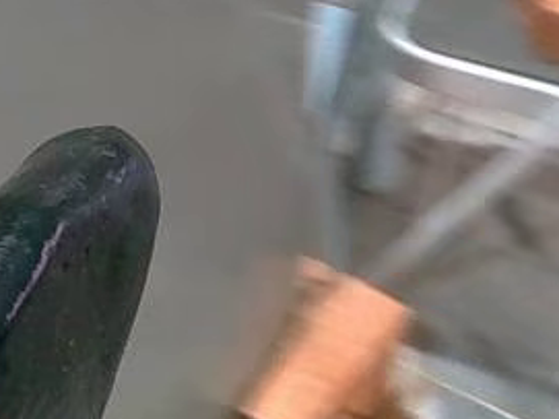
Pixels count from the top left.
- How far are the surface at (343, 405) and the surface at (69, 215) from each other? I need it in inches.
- 31.7 inches
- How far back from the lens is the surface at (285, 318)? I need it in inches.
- 33.5 inches
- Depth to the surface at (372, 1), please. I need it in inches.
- 36.9 inches
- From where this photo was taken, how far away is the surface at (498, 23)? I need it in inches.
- 37.7 inches
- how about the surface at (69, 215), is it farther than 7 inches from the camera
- No
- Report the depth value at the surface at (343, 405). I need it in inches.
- 33.8 inches
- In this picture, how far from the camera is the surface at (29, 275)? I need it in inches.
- 2.8 inches
